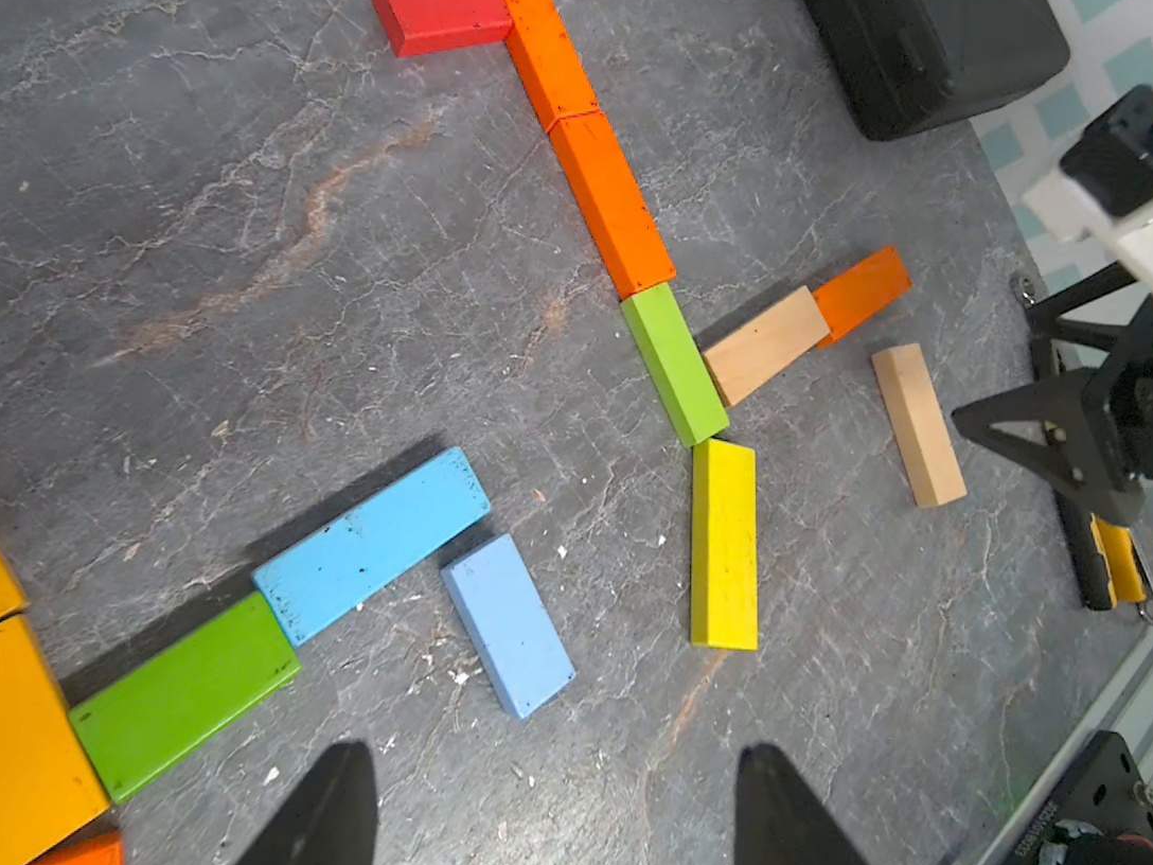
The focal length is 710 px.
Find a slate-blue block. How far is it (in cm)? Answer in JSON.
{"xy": [509, 625], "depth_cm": 27.4}
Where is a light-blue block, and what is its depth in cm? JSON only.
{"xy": [318, 581], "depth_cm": 24.7}
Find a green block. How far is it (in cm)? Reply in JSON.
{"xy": [233, 660], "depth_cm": 23.0}
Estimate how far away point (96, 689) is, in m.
0.224
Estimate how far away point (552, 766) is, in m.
0.282
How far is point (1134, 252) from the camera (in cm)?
27.2
